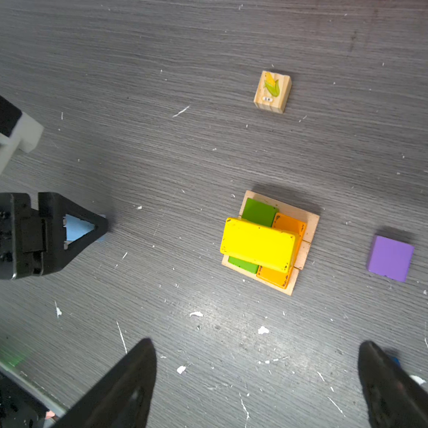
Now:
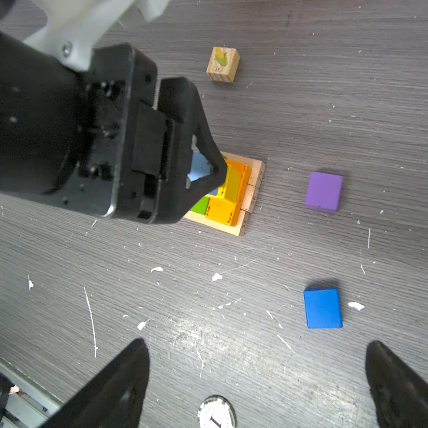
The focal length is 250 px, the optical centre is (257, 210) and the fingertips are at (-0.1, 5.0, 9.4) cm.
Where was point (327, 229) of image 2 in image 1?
[388, 296]
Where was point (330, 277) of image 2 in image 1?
[390, 347]
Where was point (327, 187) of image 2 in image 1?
[395, 256]
